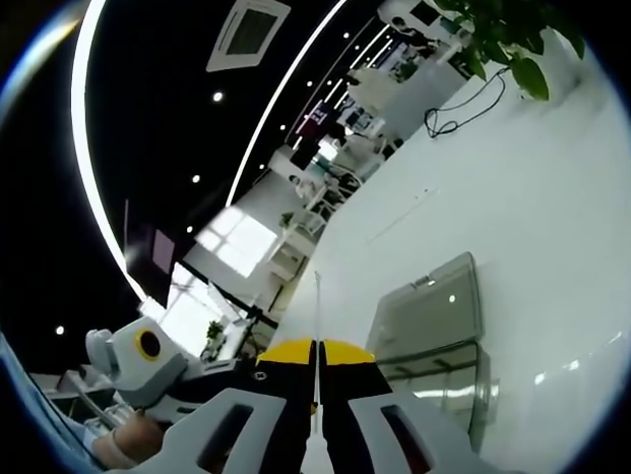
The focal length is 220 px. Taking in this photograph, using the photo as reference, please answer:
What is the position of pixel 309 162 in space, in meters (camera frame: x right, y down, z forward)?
(-0.109, -1.321, 3.642)

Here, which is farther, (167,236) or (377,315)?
(167,236)

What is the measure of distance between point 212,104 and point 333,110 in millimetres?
2014

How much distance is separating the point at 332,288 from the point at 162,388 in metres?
0.528

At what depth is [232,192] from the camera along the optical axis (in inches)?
200.63

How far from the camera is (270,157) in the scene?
18.484 ft

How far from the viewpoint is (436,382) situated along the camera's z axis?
6.40 inches

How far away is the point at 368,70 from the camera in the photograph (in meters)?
1.654

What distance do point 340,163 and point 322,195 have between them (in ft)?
4.966

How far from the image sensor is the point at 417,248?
0.365 metres

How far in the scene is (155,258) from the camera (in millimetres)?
774

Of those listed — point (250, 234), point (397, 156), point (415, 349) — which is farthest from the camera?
point (250, 234)

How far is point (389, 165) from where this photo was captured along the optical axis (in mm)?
910

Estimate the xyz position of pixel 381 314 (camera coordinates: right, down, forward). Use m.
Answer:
(0.098, 0.115, 0.294)

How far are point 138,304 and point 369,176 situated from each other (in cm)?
510.5

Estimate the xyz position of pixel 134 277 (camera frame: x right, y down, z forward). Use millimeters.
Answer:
(-1098, 232, 944)

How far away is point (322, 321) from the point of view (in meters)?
0.516

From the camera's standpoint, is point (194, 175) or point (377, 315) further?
point (194, 175)

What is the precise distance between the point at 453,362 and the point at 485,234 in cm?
17.7

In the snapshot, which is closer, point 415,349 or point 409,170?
point 415,349

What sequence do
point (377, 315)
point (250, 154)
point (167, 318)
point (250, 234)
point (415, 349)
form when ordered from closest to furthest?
point (415, 349) → point (377, 315) → point (167, 318) → point (250, 154) → point (250, 234)

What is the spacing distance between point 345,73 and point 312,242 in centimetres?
281.3

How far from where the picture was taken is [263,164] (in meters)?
5.682
